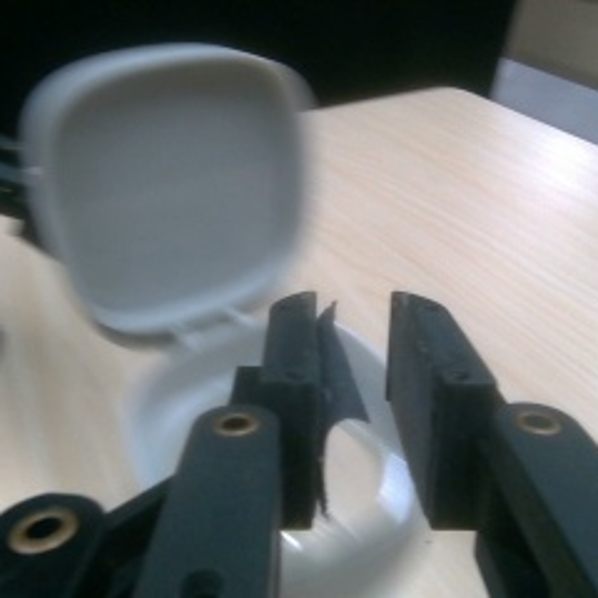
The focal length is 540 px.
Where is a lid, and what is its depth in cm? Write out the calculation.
Position in the image: (163, 140)
Opposite edges: (163, 46), (163, 332)
Apparent size = 332 − 46 = 286 px
Real size ≈ 7.8 cm
Depth = focal length × real size / apparent size = 540 × 7.8 / 286 = 14.7 cm
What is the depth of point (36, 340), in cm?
30.5
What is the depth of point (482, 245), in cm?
39.5
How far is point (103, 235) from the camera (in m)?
0.14
